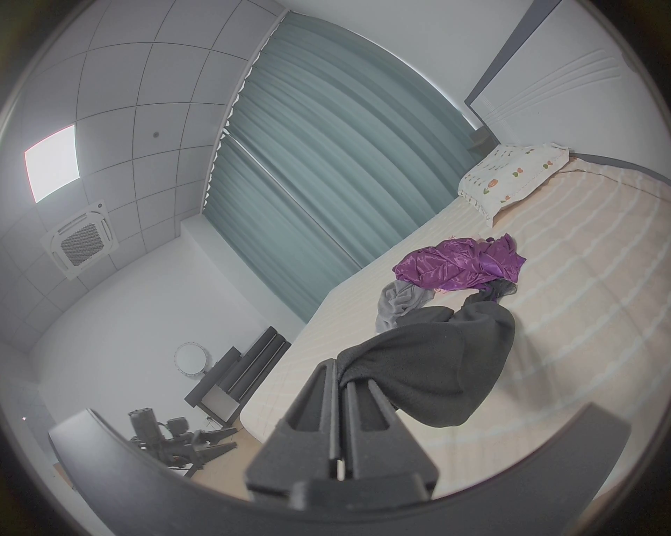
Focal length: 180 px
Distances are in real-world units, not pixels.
straight-line distance pixel <270, 302> to pixel <334, 176>: 2.22 m
straight-line distance pixel <288, 113> to pixel <177, 342>: 3.28 m
spatial distance pixel <199, 150> to pixel <324, 169>: 1.79 m
pixel <334, 176> distance from lens: 1.65 m
pixel <324, 169> distance to camera: 1.65 m
pixel <199, 150> distance from viewpoint: 1.78 m
pixel <270, 302> depth value: 2.93 m
viewer distance to pixel <177, 342>: 2.01 m
